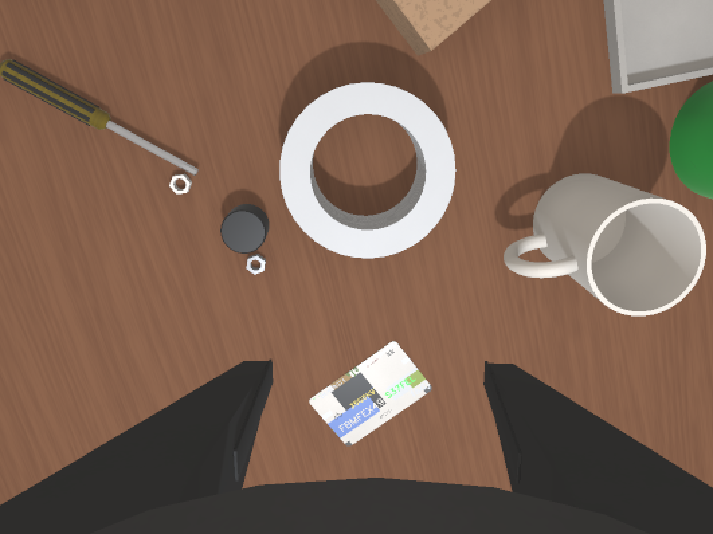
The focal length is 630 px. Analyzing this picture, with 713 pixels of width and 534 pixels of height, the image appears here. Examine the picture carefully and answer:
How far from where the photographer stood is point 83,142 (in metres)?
0.445

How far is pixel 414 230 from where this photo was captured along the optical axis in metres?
0.420

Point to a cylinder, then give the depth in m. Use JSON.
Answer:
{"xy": [245, 228], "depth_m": 0.441}

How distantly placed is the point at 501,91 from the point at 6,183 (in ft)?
1.172

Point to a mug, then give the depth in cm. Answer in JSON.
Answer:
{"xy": [625, 254], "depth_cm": 45.6}

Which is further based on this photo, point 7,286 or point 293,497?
point 7,286

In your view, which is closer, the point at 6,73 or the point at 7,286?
the point at 6,73

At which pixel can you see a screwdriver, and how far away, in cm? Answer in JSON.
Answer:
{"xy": [77, 106], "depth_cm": 42.5}

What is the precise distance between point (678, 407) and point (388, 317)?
0.850 ft

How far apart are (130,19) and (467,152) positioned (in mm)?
249

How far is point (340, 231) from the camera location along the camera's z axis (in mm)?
419

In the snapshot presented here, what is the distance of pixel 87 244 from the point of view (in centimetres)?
46.5

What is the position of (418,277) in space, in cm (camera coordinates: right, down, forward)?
(4.8, 0.8, 48.0)

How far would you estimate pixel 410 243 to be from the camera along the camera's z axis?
1.386ft

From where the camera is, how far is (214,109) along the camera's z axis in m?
0.441

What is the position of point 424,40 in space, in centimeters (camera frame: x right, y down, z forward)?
(4.1, -13.4, 36.8)

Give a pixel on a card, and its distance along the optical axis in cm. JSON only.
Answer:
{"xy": [371, 393], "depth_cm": 50.5}

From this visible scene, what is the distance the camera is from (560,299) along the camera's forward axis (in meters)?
0.488

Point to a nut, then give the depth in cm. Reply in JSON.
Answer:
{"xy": [255, 258], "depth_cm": 46.5}

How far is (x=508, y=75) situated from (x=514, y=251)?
126 mm

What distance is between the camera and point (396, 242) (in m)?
0.422
